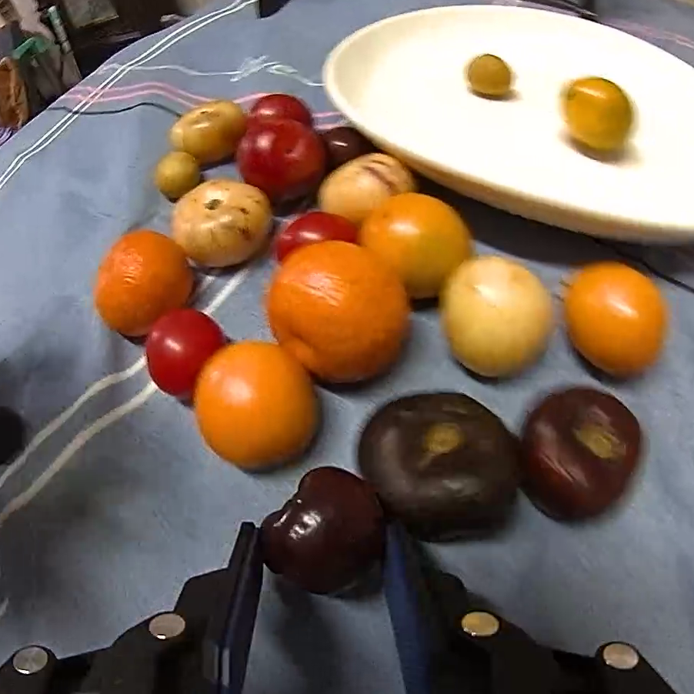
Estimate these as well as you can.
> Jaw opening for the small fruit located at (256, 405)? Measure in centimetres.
3.6
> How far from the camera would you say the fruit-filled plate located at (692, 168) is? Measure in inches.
6.5
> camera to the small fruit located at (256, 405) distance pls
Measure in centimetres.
13.1
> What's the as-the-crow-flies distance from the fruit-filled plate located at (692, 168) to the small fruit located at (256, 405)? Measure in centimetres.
24.6
